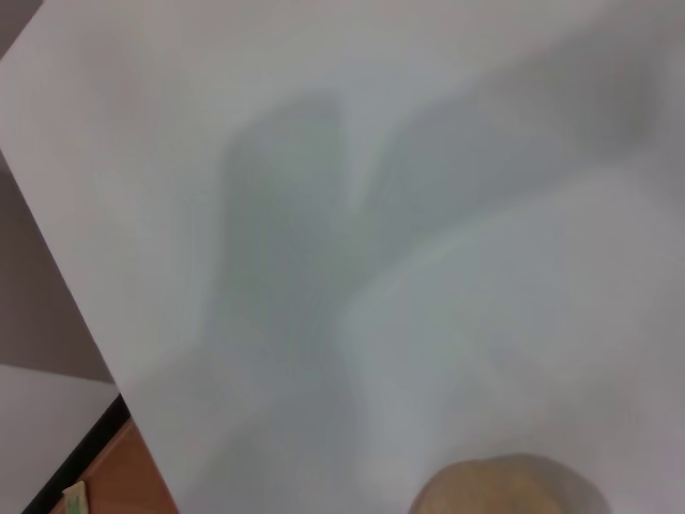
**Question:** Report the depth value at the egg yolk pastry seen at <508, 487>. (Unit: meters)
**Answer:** About 0.225 m from the camera.

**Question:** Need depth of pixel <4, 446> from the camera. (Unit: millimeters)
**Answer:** It's about 1272 mm away.

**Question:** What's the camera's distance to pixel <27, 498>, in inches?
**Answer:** Roughly 54.1 in from the viewpoint.

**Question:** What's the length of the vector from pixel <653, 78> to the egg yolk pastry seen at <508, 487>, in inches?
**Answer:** Estimated: 6.5 in.

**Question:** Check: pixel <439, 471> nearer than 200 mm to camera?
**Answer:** nope

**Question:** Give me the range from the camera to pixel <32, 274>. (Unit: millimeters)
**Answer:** Looks like 1337 mm.

